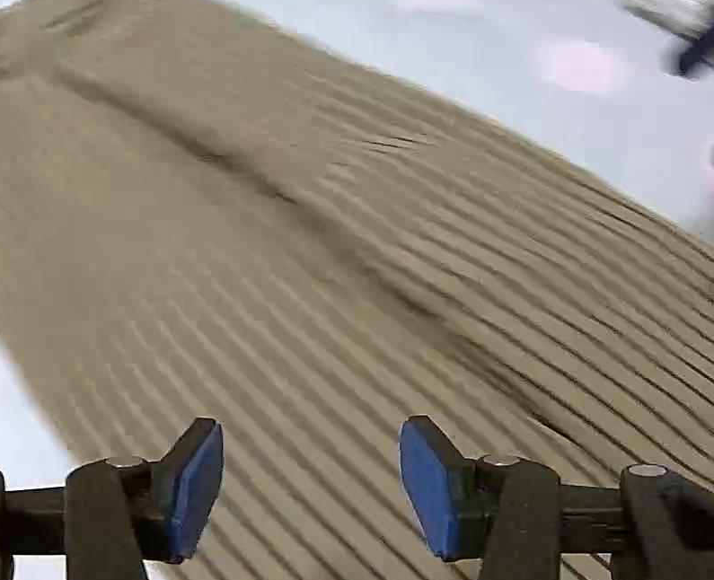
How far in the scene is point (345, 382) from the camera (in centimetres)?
29.8

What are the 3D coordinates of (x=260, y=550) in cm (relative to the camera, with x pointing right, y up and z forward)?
(-3.8, -10.6, 25.8)

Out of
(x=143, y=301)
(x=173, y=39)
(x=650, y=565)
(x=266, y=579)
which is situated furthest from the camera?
(x=173, y=39)

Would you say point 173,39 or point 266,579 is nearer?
point 266,579

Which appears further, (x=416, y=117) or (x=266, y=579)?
(x=416, y=117)

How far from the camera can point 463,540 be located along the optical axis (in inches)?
3.76

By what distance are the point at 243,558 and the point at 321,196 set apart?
19.5 centimetres

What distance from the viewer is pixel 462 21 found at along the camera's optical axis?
0.504 metres

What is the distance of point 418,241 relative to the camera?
1.130 feet

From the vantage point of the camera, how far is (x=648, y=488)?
0.299 feet

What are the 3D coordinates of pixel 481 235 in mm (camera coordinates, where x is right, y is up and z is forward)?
(65, 28, 347)

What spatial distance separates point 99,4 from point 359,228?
37.3 cm

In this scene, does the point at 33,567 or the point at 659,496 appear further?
the point at 33,567

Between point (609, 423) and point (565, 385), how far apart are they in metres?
0.027

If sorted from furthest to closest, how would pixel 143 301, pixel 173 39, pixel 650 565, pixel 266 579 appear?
pixel 173 39
pixel 143 301
pixel 266 579
pixel 650 565

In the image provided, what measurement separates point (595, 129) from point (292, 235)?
0.222 meters

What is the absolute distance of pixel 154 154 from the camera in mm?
394

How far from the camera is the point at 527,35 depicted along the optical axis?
49.0 centimetres

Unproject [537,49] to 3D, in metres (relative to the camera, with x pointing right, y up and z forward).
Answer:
(0.139, 0.182, 0.479)

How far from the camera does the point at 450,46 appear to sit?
0.484 metres

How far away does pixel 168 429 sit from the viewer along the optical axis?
0.285 m

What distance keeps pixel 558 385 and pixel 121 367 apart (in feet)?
0.670
